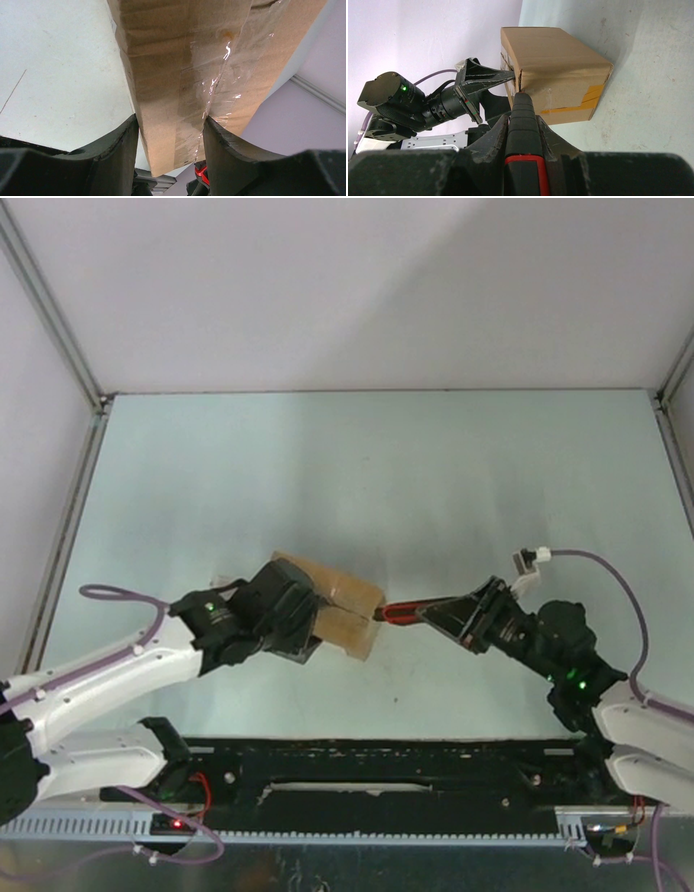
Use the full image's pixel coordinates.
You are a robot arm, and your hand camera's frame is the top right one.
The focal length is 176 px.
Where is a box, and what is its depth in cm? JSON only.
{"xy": [555, 73], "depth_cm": 19.9}
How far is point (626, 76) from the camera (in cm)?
21.8
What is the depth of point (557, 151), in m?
0.077
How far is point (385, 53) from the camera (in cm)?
64.4
